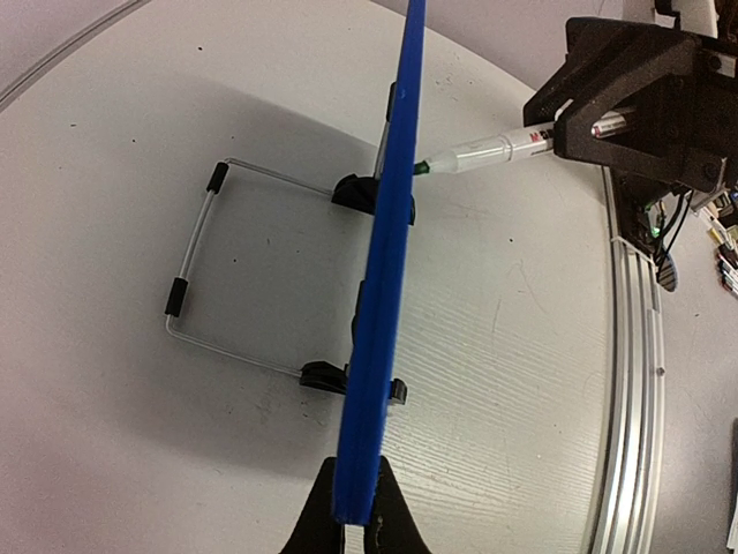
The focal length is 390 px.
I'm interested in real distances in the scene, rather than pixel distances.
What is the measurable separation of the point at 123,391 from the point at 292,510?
136 millimetres

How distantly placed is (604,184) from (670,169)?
18.17 inches

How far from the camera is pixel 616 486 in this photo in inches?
11.31

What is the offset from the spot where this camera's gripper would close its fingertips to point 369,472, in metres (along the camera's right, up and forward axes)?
(0.001, 0.022, -0.040)

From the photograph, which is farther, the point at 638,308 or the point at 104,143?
the point at 638,308

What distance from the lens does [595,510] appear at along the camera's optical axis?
0.28 metres

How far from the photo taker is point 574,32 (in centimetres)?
15.0

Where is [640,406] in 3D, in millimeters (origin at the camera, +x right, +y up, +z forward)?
(306, -149, 333)

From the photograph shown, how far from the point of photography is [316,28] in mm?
457

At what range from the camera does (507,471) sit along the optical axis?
10.84 inches

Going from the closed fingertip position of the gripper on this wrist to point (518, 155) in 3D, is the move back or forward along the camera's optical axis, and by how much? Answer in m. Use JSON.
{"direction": "forward", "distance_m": 0.022}

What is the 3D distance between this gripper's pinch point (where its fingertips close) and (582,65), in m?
0.16

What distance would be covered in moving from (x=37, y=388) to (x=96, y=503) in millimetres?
88

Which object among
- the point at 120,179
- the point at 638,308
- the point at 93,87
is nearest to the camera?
the point at 120,179

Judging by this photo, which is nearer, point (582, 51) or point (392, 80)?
point (582, 51)

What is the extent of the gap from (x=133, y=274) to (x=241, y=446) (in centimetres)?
14.5

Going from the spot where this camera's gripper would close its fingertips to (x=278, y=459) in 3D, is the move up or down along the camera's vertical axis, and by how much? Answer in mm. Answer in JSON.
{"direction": "down", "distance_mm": 72}

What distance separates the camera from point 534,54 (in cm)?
54.4

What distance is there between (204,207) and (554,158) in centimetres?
45.2

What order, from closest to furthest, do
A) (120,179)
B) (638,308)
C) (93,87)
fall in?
(120,179) → (93,87) → (638,308)

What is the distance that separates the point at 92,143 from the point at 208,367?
233 millimetres

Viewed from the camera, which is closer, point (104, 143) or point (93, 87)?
point (104, 143)

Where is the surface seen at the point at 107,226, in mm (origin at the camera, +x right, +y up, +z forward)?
(-197, 34, 263)

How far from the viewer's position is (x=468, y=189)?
397 millimetres

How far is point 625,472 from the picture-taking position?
295 mm

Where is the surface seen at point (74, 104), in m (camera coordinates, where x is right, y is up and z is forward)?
(-0.288, 0.167, 0.300)

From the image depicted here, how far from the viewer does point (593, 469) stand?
29.8 cm
